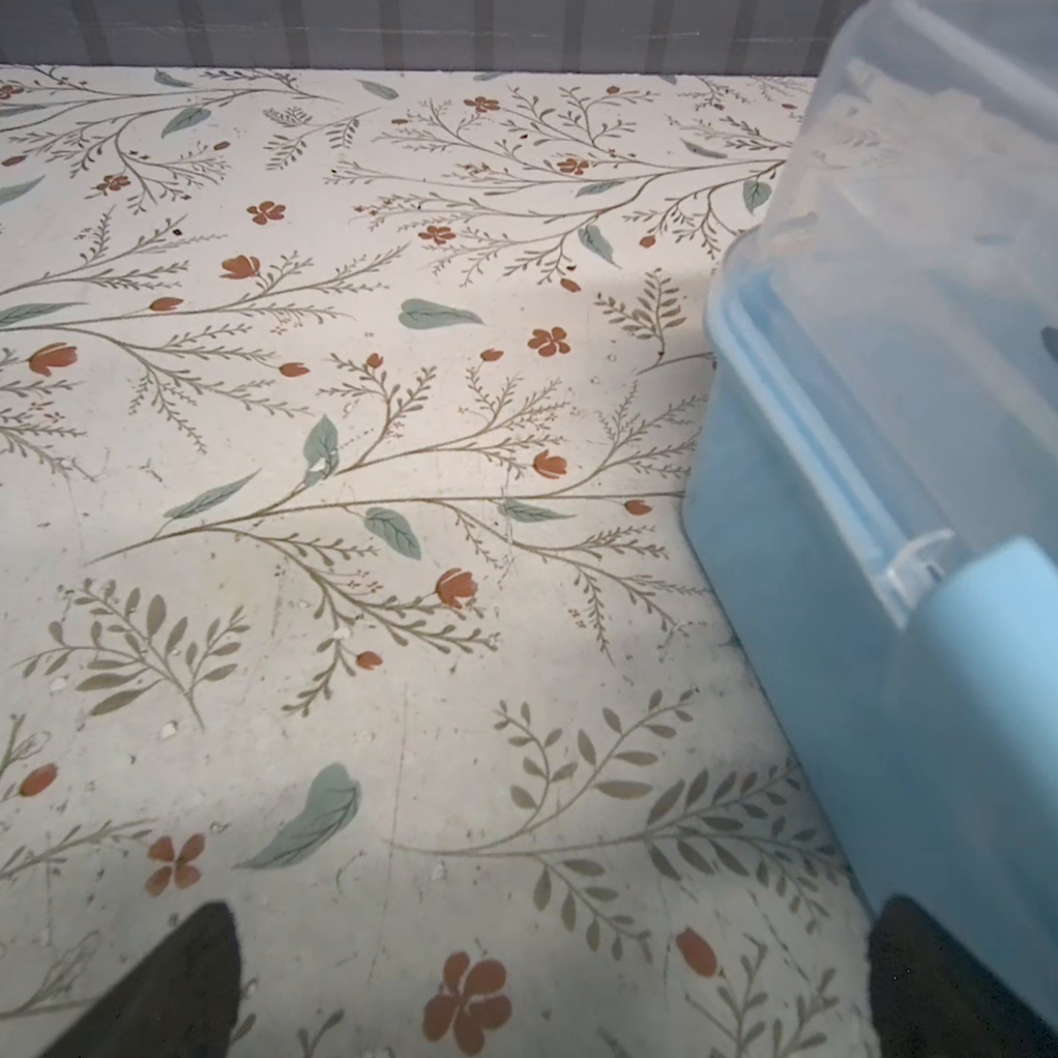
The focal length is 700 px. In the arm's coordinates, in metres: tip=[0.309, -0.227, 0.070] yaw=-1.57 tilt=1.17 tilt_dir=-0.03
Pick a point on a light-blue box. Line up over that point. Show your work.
Light-blue box: at (806, 610)
Where the gripper would land: (525, 1019)
Offset right in the picture ≈ 0.057 m
Offset up in the picture ≈ 0.064 m
Picture right, in the arm's axes = (cos(yaw), sin(yaw)) = (cos(-1.57), sin(-1.57)) = (0.001, -1.000)
Picture up, in the arm's axes = (-sin(yaw), cos(yaw)) = (1.000, 0.001)
Move = offset right · picture right + offset up · picture up = 0.057 · (0.001, -1.000) + 0.064 · (1.000, 0.001) = (0.064, -0.057) m
Target = tip + move = (0.309, -0.227) + (0.064, -0.057) = (0.373, -0.284) m
Length of the move = √(0.064² + (-0.057)²) = 0.086 m
Lined up before moving (within 0.02 m)? 0.086 ≥ 0.02, so no
